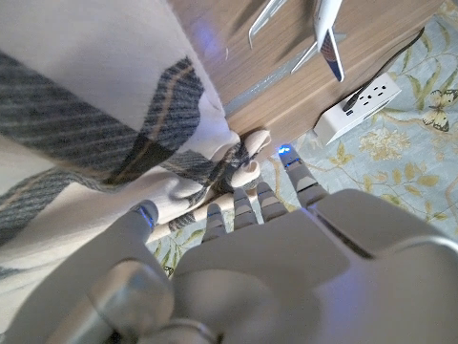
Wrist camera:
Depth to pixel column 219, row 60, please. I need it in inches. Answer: ~6.3 in
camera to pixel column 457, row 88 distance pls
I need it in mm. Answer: ~439 mm
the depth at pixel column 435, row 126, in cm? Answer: ~44.3 cm
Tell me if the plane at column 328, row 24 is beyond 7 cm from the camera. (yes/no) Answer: yes
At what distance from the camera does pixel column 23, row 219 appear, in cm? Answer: ~14.3 cm
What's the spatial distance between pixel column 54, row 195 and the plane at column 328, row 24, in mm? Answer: ~231 mm
